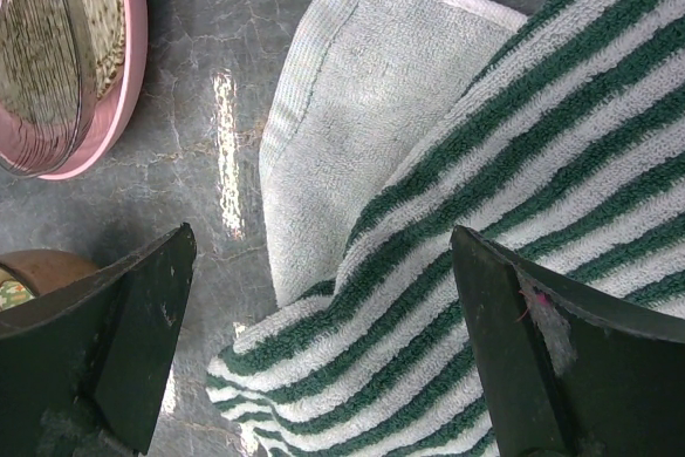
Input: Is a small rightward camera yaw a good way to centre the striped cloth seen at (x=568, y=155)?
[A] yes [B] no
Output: A
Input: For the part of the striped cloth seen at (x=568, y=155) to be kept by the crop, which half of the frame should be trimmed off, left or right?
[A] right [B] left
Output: B
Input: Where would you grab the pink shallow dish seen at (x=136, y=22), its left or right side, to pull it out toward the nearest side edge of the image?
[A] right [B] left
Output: B
